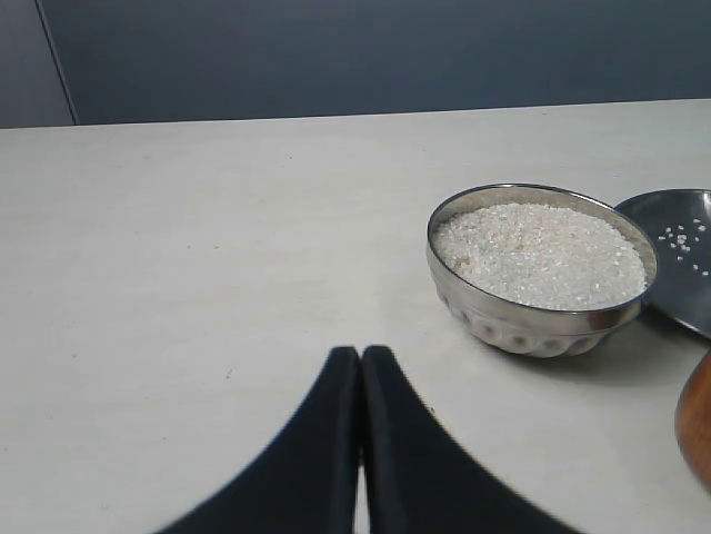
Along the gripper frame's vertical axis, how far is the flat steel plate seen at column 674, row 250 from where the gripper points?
down: 3.3 inches
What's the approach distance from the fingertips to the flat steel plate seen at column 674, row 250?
roughly 11.6 inches
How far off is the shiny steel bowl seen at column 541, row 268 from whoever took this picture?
roughly 13.0 inches
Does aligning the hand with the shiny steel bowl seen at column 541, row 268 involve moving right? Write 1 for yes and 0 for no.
1
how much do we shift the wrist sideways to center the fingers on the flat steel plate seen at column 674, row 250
right: 9.6 inches
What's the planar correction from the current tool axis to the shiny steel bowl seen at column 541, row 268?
right: 4.4 inches; down: 2.3 inches
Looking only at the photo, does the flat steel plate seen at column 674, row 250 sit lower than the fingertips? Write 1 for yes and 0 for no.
0
